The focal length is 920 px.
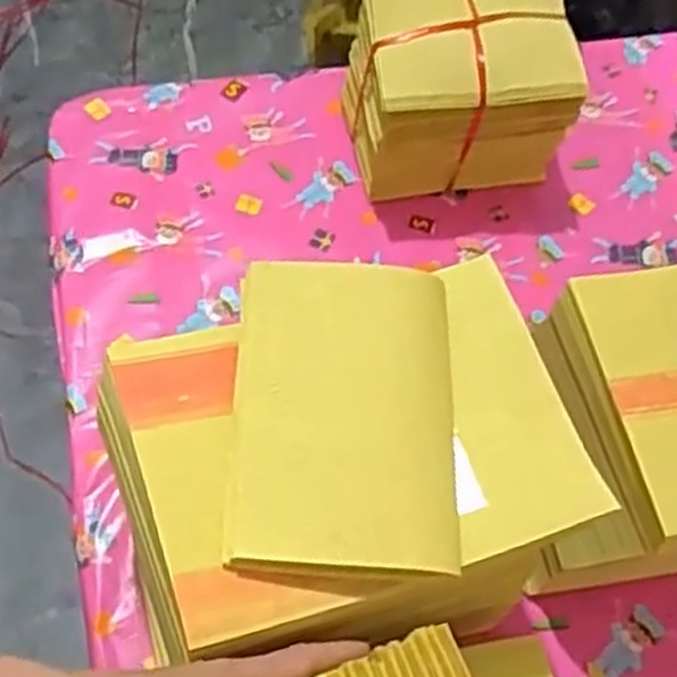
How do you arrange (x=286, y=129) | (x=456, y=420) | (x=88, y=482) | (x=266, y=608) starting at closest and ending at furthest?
(x=266, y=608) → (x=456, y=420) → (x=88, y=482) → (x=286, y=129)

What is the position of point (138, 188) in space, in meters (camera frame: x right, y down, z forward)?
(-0.171, -0.128, 0.785)

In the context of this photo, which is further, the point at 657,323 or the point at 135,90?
the point at 135,90

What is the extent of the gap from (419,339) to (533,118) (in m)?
0.306

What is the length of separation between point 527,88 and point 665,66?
10.62 inches

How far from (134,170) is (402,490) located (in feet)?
1.461

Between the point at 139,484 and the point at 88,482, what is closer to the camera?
the point at 139,484

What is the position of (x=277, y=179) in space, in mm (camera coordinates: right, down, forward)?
(-53, -137, 800)

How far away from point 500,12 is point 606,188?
0.634 feet

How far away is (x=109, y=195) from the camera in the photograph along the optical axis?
30.60 inches

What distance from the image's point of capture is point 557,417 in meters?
0.483

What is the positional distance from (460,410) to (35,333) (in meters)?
1.201

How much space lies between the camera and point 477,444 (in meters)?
0.487

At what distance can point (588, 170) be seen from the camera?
2.746 ft

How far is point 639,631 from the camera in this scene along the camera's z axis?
64.3 cm

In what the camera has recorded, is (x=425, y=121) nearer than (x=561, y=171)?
Yes

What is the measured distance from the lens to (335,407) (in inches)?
19.23

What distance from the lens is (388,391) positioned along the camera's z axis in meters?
0.495

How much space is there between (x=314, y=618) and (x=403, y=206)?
0.444 m

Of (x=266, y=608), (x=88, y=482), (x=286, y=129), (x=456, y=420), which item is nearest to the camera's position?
(x=266, y=608)

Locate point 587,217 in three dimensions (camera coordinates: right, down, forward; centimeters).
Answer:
(21.8, -10.5, 81.9)

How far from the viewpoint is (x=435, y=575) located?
0.442 meters

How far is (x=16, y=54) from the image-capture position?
1.803 m
